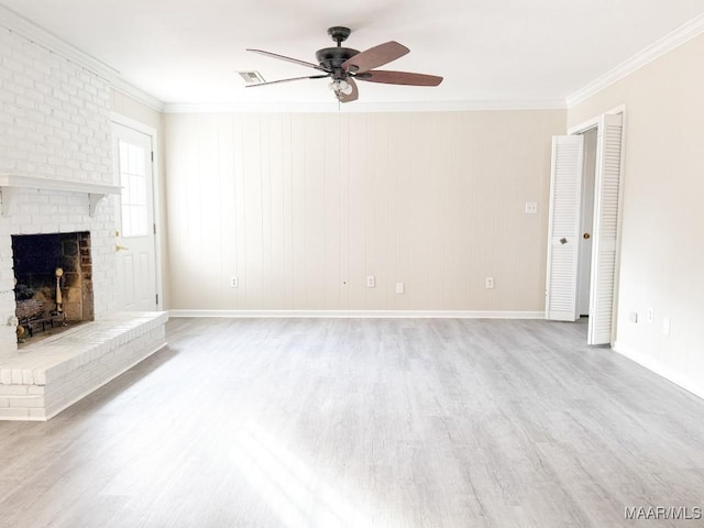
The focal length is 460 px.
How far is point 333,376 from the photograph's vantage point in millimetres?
3512

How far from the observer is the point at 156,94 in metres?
5.02

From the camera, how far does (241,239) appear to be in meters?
5.59

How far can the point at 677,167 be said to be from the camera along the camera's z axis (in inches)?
134

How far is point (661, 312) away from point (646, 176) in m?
1.12

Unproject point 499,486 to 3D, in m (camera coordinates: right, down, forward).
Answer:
(0.67, 1.01, 2.08)

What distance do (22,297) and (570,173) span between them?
5447 mm

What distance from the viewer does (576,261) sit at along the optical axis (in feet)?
17.3

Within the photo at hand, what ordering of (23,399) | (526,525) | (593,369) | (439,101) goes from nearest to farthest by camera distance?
(526,525) < (23,399) < (593,369) < (439,101)

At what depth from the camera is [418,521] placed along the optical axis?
184 cm

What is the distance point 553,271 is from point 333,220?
2.65 metres

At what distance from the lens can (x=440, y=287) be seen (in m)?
5.59

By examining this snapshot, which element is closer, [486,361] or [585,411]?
[585,411]

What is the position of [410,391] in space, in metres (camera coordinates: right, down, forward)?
(0.41, 0.89, 3.23)

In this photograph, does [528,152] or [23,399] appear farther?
[528,152]

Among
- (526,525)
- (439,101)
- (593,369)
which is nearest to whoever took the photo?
(526,525)

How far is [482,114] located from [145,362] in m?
4.45

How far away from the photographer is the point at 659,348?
3.57m

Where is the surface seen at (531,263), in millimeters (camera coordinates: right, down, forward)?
(2169, -7, 5539)

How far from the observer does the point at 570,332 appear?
4.86m

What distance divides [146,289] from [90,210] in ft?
4.65

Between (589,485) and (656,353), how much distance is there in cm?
204

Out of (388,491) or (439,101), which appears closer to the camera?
(388,491)
